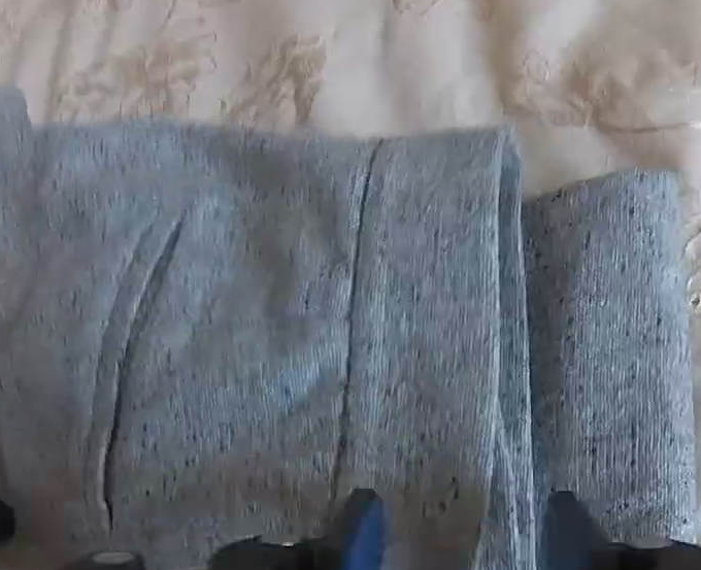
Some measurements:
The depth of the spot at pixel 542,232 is 228 millimeters.
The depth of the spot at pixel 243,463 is 203 millimeters.
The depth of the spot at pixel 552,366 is 214 millimeters.
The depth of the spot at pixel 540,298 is 217 millimeters.
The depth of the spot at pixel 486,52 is 294 millimeters.
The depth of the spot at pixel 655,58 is 263 millimeters.
